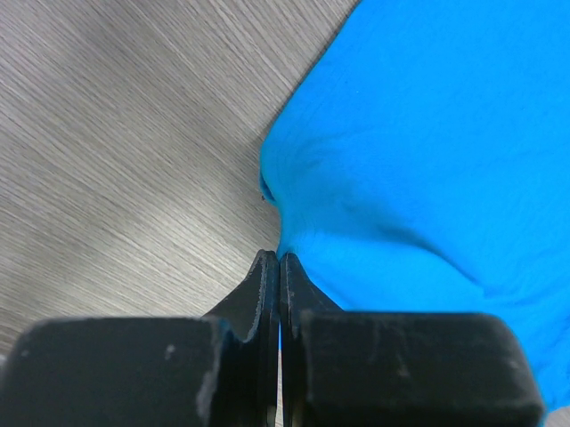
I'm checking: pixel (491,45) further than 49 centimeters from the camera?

no

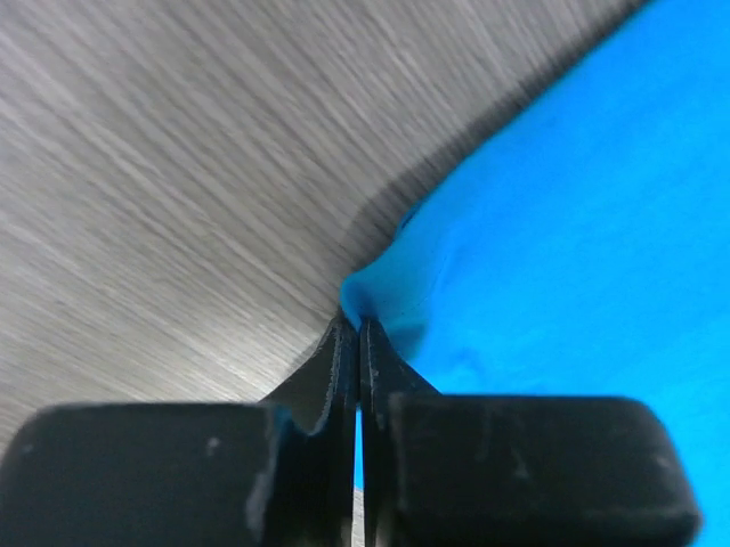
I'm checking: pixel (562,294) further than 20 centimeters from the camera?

no

